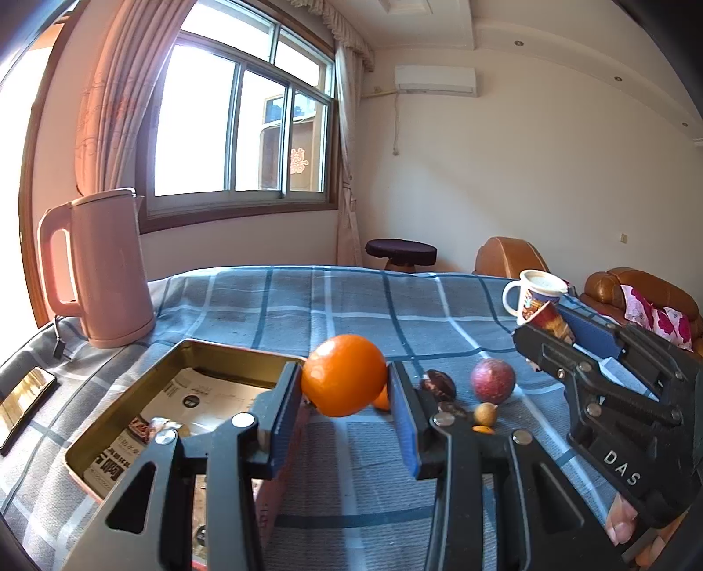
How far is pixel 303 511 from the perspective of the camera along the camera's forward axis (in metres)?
0.140

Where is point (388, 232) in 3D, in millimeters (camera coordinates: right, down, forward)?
(437, -671, 2566)

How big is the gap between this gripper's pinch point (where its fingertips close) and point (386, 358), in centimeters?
21.1

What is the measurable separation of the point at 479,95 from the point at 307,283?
8.623 ft

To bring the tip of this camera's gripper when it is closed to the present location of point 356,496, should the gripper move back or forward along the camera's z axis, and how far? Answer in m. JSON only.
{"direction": "forward", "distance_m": 0.022}

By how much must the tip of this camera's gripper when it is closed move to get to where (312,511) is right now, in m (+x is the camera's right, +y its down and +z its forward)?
(-0.021, 0.108, 0.009)

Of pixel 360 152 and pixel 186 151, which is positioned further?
pixel 360 152

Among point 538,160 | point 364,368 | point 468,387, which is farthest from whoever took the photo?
point 538,160

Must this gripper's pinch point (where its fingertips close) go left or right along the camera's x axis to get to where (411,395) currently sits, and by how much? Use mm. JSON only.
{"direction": "right", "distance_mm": 24}

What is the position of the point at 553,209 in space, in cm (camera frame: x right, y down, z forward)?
(191.3, -83.4, 179.1)

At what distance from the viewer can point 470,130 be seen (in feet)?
6.217

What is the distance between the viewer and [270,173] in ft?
5.470

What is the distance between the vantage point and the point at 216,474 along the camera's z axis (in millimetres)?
52

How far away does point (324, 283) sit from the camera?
0.456 m

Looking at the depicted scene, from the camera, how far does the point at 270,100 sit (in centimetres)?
142.5

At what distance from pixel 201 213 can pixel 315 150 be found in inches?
55.15

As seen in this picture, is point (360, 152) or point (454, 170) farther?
point (360, 152)

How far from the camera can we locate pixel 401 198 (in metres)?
2.410

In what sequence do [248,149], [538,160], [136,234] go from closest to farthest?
[136,234] < [248,149] < [538,160]

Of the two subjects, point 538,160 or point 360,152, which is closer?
point 538,160

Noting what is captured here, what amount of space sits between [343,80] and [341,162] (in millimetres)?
802

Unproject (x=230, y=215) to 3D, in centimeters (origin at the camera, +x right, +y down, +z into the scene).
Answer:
(-61.4, -46.0, 130.8)

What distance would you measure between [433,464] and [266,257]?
1718mm

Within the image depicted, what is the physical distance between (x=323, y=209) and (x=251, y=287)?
188.5cm

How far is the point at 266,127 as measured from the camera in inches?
58.80

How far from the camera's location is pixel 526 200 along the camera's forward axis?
1.891 meters

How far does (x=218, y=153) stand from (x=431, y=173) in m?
1.844
